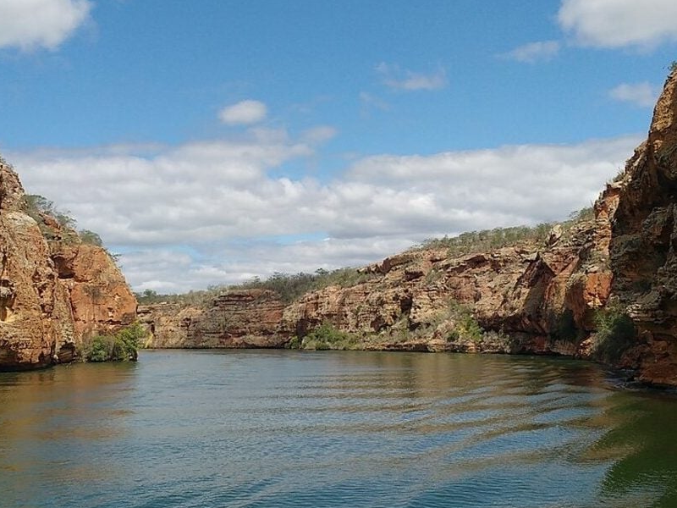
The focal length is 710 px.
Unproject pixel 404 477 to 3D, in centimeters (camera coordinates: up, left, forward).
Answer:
(-492, -146, 1599)

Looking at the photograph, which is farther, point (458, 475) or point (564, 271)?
point (564, 271)

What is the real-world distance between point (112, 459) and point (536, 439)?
11466 millimetres

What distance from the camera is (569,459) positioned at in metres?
17.7

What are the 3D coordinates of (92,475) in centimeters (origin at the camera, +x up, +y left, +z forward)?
(-488, 544, 1589)

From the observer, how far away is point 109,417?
25.1 meters

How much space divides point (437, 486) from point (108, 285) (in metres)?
53.2

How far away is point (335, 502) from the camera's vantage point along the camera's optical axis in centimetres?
1398

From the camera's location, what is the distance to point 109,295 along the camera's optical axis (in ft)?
207

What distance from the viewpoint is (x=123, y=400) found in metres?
31.0

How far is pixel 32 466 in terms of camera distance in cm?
1649

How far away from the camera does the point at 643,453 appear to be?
17899mm

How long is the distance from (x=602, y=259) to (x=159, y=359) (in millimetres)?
45020

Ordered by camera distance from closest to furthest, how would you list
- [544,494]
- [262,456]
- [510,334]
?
1. [544,494]
2. [262,456]
3. [510,334]

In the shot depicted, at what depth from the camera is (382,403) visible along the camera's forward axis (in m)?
30.3

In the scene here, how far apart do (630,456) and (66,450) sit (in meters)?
14.2

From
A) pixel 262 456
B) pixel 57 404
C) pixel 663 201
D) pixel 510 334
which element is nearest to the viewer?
pixel 262 456

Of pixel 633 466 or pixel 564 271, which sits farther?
pixel 564 271

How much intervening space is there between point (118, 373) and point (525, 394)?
27.8 m

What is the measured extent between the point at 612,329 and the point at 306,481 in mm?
34816

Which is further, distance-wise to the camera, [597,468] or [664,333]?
[664,333]

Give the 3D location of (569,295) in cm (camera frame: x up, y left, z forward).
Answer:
(-334, -1863, 5776)

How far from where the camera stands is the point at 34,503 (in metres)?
13.4
